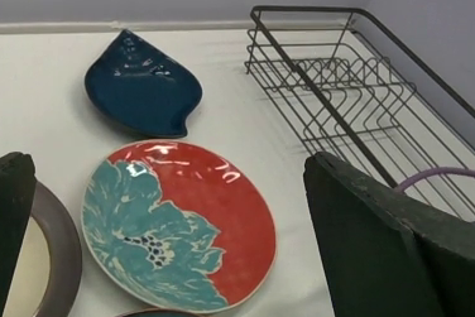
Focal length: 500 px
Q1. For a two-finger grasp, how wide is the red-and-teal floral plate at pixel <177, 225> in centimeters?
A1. 20.8 centimeters.

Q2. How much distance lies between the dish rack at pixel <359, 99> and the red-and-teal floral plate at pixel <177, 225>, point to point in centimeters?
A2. 45.1 centimeters.

